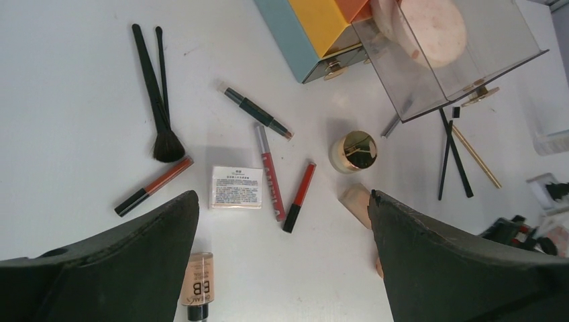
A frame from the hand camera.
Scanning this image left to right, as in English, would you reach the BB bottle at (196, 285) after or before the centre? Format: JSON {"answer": "before"}
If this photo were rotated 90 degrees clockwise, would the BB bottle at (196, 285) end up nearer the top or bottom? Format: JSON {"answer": "top"}
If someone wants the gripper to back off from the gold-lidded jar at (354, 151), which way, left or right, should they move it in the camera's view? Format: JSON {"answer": "left"}
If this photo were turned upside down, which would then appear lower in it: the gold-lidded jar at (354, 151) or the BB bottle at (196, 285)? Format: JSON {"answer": "the gold-lidded jar"}
